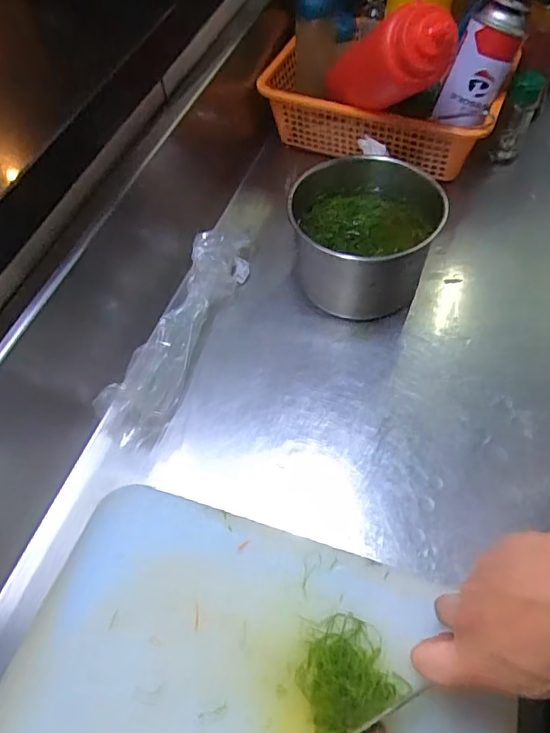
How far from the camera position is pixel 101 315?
0.551m

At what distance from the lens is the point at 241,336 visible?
571mm

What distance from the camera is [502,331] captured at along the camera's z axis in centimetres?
55.4

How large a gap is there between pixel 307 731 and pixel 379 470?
0.210 metres

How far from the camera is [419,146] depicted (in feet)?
2.117

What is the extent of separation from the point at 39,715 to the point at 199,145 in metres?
0.676

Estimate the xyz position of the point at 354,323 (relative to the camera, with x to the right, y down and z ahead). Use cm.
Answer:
(8.7, -4.8, 56.7)

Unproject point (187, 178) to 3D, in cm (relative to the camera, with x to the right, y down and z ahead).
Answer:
(-13.0, -27.8, 76.8)

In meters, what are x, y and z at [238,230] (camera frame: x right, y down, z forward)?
(-0.043, -0.161, 0.612)

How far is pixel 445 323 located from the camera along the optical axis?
0.562m

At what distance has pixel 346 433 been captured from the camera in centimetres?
49.7

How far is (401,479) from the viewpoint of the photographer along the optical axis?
0.467 metres

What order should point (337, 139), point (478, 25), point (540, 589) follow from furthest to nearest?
point (337, 139), point (478, 25), point (540, 589)

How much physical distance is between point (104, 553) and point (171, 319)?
234mm

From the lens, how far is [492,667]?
0.286m

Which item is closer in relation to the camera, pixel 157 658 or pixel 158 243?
pixel 157 658

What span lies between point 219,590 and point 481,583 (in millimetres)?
194

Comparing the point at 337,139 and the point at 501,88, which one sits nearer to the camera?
the point at 501,88

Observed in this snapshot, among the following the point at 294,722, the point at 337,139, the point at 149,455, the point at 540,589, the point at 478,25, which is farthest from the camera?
the point at 337,139

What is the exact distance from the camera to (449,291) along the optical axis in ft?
1.927

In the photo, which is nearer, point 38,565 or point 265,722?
point 265,722

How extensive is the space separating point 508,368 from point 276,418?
0.244m

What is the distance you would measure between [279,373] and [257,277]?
0.421 ft
